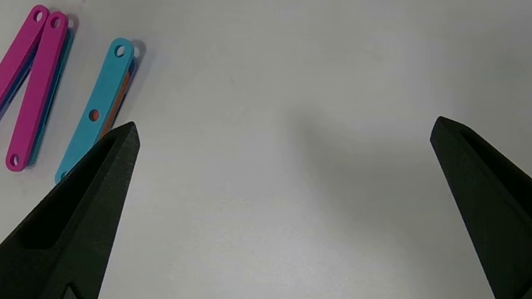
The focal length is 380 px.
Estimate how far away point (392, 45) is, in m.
0.231
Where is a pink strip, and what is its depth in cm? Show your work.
Location: (55, 30)
Edge pixels: (14, 171), (60, 11)
Apparent span = √((60 - 14)² + (171 - 11)²) = 166 px
Actual span ≈ 12.9 cm
Distance = focal length × actual span / apparent span = 380 × 12.9 / 166 = 29.5 cm
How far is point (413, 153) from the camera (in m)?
0.219
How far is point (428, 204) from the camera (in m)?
0.213
